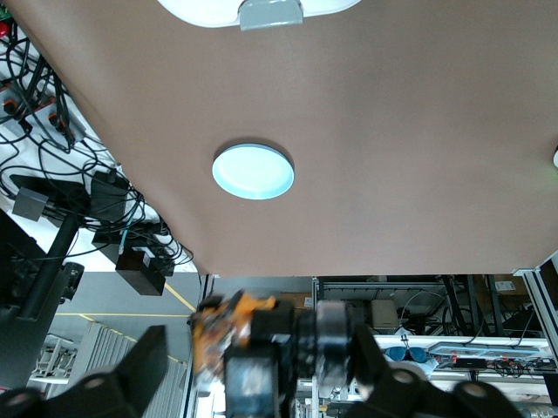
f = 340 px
Find which of the switch seen at 228,321 and the point at 535,157 lies farther from the camera.
(1) the point at 535,157
(2) the switch seen at 228,321
(1)
If I'm looking through this camera, how far away is the point at 356,239?
(1) 1.877 m
(2) 1.027 m
(2)
At what distance from the camera does the point at 372,254 appear?
(1) 1.098 m
(2) 2.191 m
(3) 4.374 m
(1)
distance from camera to the point at 95,63?
(1) 0.571 m
(2) 0.260 m
(1)
I need the actual distance from the switch seen at 228,321 to the point at 95,63, not the on-screen one.
(1) 1.302 m
(2) 1.934 m
(3) 0.876 m
(4) 0.590 m
(4)
